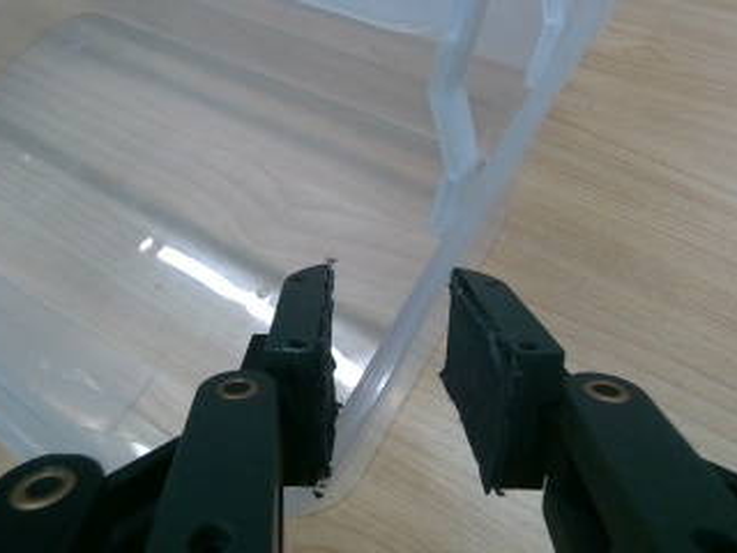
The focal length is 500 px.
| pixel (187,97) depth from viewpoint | 270mm. |
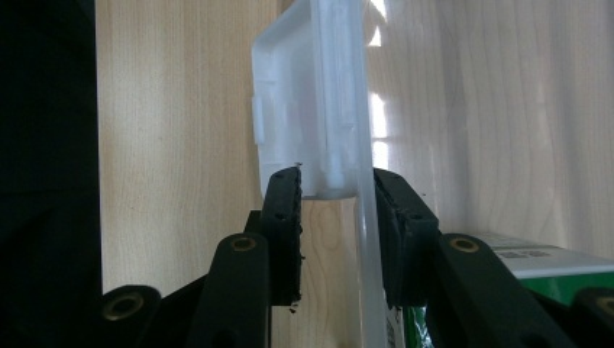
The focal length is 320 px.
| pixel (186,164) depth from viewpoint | 180mm. |
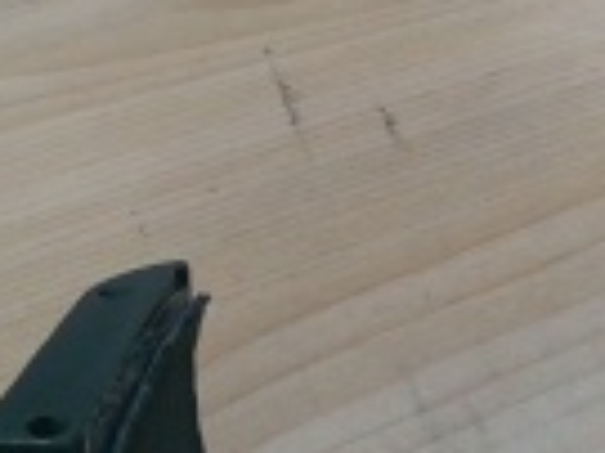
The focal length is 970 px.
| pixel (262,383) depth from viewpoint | 195mm. |
